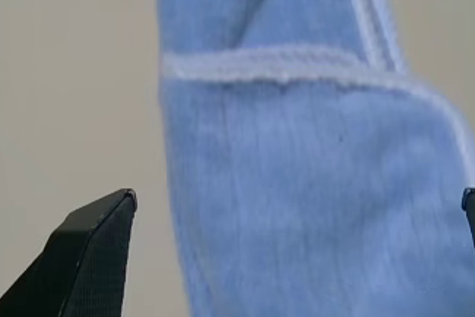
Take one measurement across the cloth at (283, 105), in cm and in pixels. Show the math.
Actual size ≈ 11.6 cm
Endpoints: (166, 121), (427, 86)
Size in pixels = √((427 − 166)² + (121 − 86)²) = 263 px
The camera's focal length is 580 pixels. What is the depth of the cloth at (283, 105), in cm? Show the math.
Distance = focal length × actual size ÷ size in pixels = 580 × 11.6 ÷ 263 = 25.6 cm
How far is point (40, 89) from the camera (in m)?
0.28
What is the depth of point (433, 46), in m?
0.29
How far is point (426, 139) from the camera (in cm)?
24.5
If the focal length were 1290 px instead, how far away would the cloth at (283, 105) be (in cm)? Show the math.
Distance = focal length × actual size ÷ size in pixels = 1290 × 11.6 ÷ 263 = 56.9 cm
